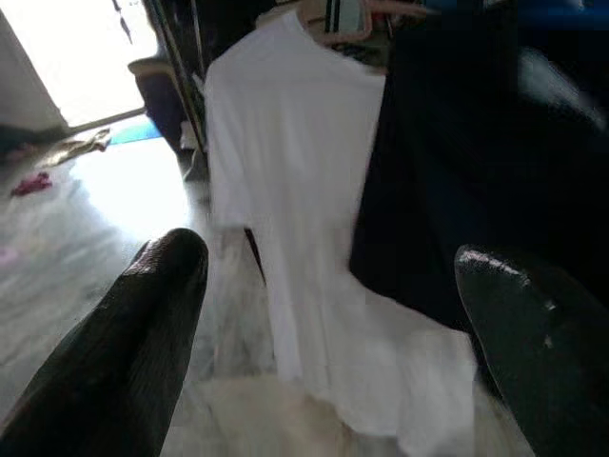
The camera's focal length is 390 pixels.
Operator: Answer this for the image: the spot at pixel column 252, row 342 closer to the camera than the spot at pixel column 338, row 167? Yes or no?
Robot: No
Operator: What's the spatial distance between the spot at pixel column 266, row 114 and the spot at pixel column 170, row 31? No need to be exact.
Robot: About 0.79 meters
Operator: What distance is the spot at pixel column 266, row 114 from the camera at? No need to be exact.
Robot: About 0.53 meters
